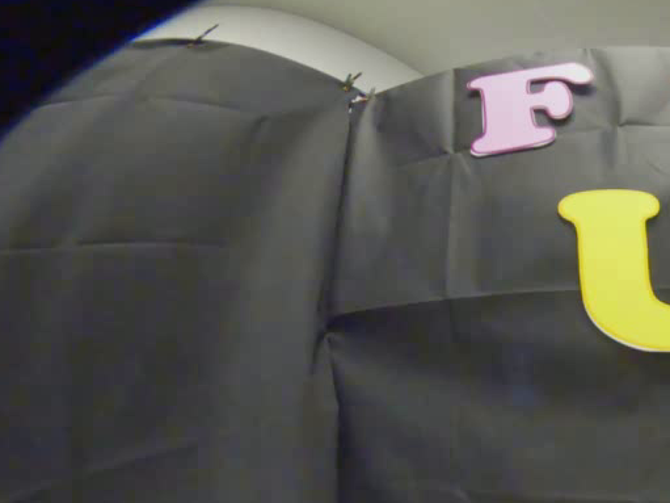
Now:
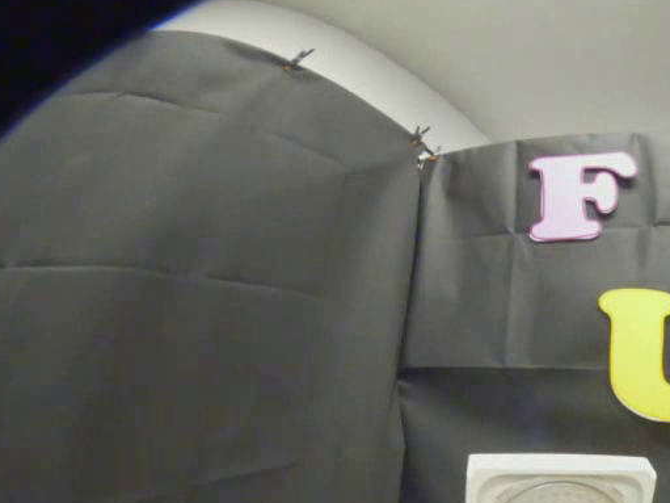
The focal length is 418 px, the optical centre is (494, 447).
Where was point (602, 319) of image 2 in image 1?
[565, 230]
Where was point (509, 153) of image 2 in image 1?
[446, 79]
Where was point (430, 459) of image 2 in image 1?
[371, 421]
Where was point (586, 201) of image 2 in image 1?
[535, 110]
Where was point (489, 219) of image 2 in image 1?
[424, 144]
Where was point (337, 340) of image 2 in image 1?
[245, 293]
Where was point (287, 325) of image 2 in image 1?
[179, 281]
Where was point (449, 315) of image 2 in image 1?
[379, 250]
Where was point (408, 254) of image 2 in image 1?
[338, 194]
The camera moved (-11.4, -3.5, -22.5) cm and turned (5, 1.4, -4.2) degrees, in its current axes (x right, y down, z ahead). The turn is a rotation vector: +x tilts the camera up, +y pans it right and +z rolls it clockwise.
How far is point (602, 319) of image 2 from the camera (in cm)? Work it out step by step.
Same point in image 1: (565, 230)
Lens distortion: too large to triangulate
Depth by eye ≈ 93.9 cm
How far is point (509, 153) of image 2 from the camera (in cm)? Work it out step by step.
Same point in image 1: (446, 79)
Lens distortion: too large to triangulate
Depth by eye ≈ 102.2 cm
